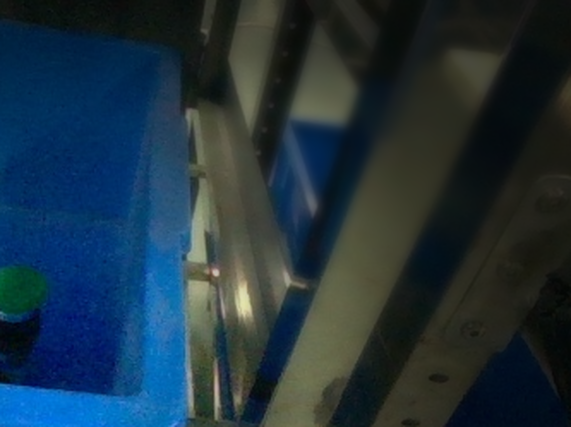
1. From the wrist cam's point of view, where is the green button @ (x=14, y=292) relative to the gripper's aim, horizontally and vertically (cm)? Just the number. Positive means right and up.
-12.0, -21.9
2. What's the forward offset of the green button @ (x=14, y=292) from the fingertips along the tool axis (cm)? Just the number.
22.9
